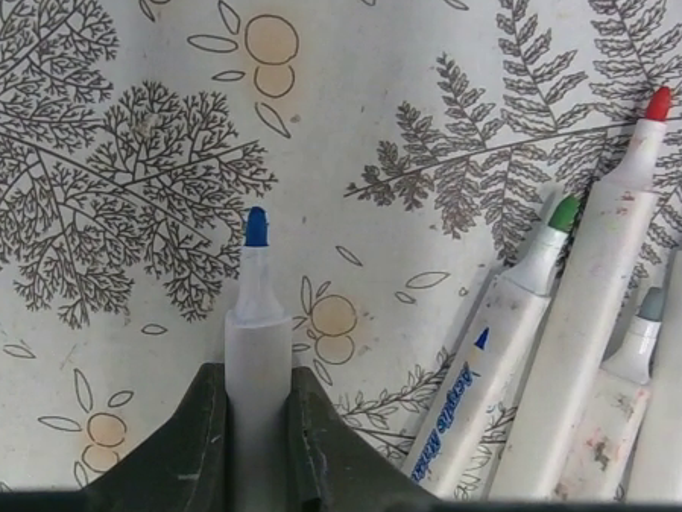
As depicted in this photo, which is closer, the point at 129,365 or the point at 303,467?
the point at 303,467

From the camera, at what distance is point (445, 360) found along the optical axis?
151 mm

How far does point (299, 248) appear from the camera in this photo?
144mm

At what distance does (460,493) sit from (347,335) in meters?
0.04

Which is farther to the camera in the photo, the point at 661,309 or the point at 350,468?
the point at 661,309

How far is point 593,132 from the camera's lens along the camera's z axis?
0.14m

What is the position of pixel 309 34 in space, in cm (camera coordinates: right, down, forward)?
(-0.7, -4.5, 13.6)

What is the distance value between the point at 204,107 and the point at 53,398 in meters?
0.08

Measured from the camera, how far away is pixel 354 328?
0.15 meters

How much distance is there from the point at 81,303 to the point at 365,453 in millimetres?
82

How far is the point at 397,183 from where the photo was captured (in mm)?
143

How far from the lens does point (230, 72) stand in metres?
0.14

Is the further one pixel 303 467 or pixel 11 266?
pixel 11 266

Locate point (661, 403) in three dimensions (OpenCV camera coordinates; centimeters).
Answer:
(6.8, 3.2, 14.7)

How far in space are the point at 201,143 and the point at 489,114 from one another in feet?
0.20

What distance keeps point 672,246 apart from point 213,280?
0.324 feet

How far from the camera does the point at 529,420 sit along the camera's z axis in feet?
0.47

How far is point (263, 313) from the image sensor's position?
12.5 centimetres

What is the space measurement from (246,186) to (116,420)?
0.209 ft

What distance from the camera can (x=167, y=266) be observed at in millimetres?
143

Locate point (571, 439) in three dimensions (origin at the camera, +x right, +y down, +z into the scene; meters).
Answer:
(0.049, 0.040, 0.145)
